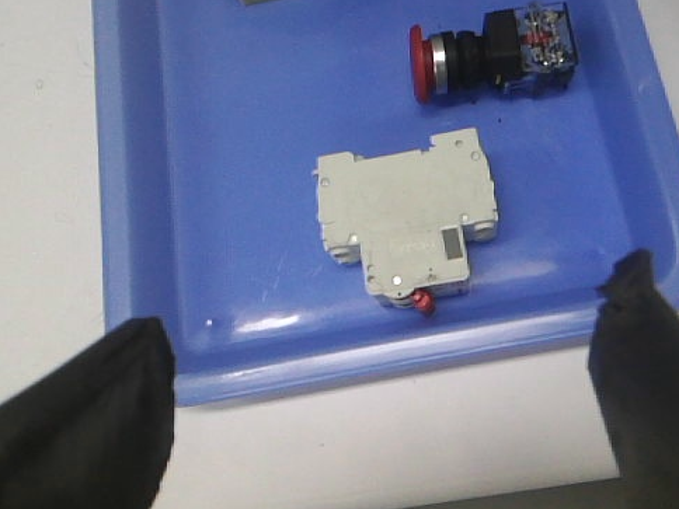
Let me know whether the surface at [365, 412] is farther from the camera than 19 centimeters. yes
